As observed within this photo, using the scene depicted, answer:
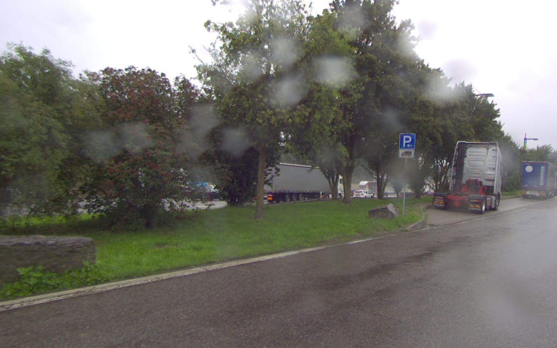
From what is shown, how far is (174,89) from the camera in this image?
11.6m

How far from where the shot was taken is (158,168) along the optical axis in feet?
31.8

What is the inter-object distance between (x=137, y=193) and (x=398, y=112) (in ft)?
41.8

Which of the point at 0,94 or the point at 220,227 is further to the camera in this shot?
the point at 220,227

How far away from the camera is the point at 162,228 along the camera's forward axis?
418 inches

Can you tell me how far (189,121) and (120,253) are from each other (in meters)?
6.26

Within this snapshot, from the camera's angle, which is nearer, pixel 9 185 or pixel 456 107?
pixel 9 185

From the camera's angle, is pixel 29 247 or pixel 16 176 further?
pixel 16 176

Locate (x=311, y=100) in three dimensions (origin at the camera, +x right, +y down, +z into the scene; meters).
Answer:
(0.93, -1.95, 11.21)

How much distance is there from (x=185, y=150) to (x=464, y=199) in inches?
633

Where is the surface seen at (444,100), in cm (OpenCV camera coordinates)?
(1137, -485, 2741)

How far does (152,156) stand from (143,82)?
2.41 m

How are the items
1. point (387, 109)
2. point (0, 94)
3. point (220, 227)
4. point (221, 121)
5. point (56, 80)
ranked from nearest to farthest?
point (0, 94) → point (56, 80) → point (220, 227) → point (221, 121) → point (387, 109)

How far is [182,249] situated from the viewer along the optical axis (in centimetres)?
748

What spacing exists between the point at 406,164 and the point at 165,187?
27.3 meters

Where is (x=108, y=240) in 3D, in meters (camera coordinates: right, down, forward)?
(-3.66, 1.39, 8.74)

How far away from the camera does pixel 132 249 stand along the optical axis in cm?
769

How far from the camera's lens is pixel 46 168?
821 cm

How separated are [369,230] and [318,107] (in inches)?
152

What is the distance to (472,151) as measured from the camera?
2410cm

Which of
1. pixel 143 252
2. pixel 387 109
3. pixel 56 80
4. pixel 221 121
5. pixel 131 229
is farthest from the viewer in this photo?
pixel 387 109

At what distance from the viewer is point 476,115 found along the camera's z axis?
1343 inches

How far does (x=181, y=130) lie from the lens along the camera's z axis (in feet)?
36.9
